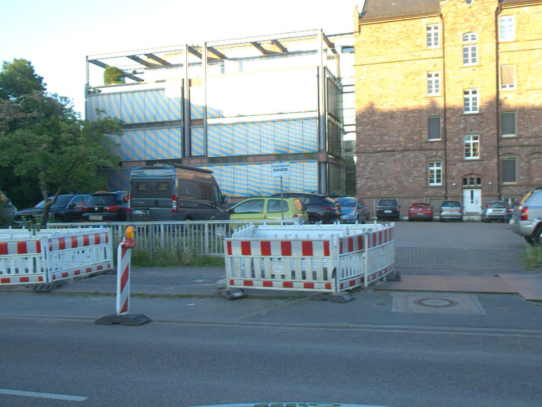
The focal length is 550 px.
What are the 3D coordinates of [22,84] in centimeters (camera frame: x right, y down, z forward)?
(-2434, -1107, 5330)

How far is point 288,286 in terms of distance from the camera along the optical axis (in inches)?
387

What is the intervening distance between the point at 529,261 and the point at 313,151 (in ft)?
126

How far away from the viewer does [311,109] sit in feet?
168

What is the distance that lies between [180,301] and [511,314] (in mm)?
5771

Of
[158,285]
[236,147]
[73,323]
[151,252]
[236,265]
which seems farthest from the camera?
[236,147]

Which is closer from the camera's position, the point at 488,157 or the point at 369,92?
the point at 488,157

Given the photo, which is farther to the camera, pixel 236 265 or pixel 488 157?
pixel 488 157

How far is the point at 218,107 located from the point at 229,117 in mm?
1536

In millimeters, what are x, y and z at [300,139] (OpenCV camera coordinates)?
(2770, -5700, 51595)

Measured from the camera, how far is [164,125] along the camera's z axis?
182 feet

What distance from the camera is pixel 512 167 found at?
153ft

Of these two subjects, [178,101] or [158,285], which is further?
[178,101]

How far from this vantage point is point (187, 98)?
5573cm

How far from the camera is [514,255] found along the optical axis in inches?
567

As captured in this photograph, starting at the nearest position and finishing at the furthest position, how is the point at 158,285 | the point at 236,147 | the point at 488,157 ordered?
the point at 158,285
the point at 488,157
the point at 236,147

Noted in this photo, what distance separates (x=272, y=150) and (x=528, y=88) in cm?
2284

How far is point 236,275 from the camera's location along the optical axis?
10.4 m

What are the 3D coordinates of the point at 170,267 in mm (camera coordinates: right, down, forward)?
(-2693, 1618, 14649)

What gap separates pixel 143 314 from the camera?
9245 millimetres

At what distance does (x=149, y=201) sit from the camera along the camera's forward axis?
19678mm

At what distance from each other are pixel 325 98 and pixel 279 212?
35365 millimetres

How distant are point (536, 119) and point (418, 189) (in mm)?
10999
